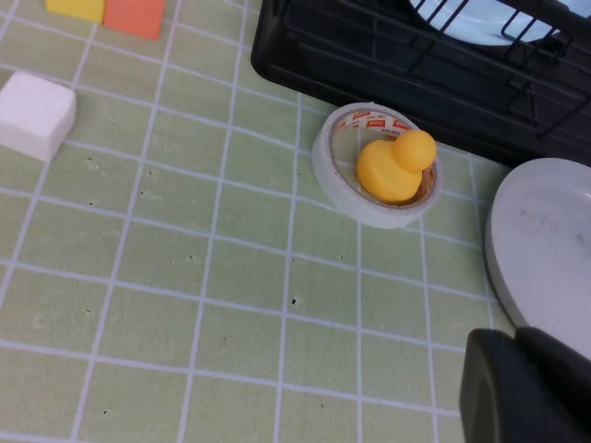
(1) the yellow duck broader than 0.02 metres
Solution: Yes.
